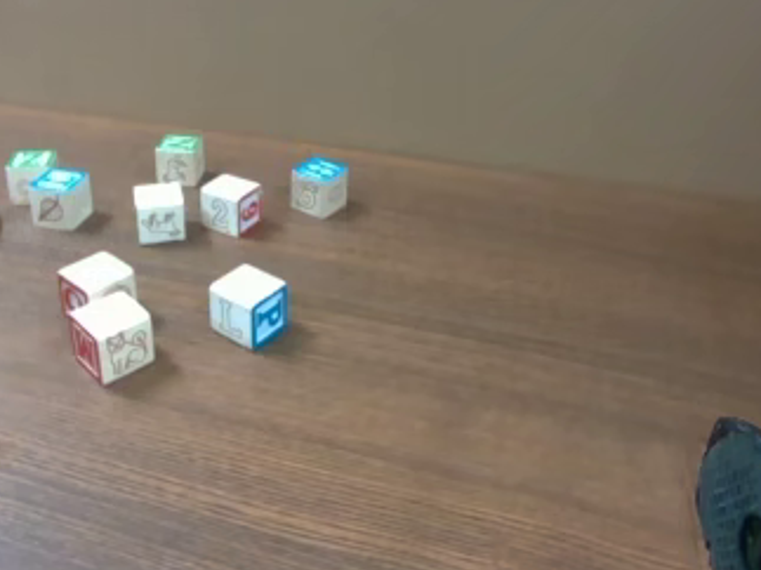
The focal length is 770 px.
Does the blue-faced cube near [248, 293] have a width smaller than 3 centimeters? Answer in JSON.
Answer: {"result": false}
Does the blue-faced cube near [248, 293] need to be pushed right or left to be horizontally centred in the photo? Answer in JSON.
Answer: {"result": "right"}
